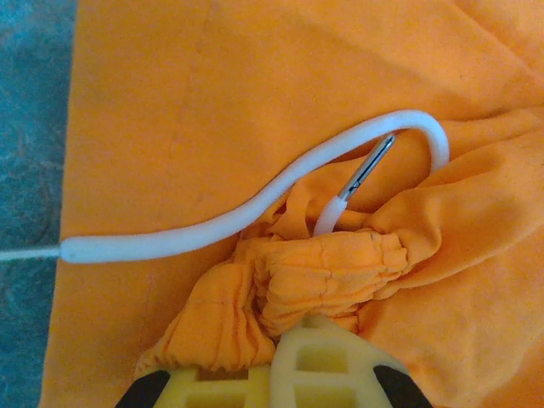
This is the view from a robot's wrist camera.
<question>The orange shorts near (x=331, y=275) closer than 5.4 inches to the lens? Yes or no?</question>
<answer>Yes.</answer>
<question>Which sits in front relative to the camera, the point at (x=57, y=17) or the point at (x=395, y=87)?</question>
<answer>The point at (x=57, y=17).</answer>
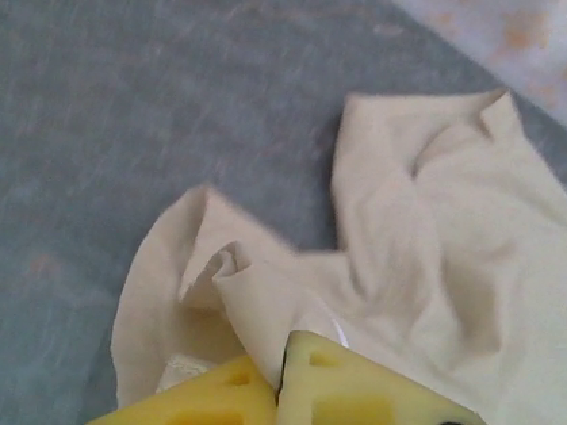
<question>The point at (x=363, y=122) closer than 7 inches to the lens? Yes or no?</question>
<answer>No.</answer>
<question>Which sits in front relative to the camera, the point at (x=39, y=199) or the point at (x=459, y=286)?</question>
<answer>The point at (x=39, y=199).</answer>
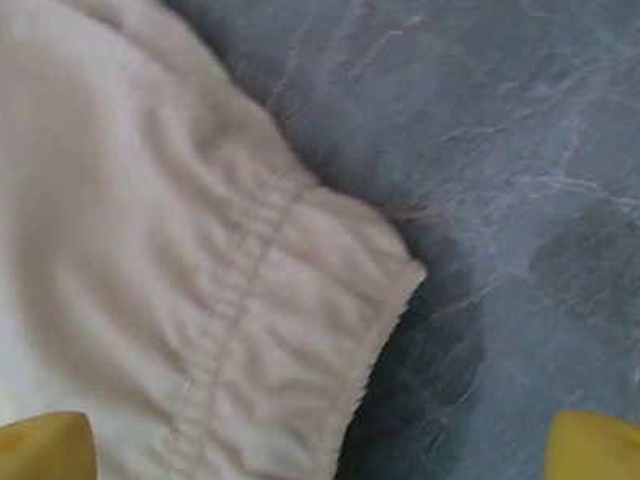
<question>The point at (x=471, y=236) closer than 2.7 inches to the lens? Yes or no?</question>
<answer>No.</answer>
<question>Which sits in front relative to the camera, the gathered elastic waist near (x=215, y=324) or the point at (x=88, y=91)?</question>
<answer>The gathered elastic waist near (x=215, y=324).</answer>
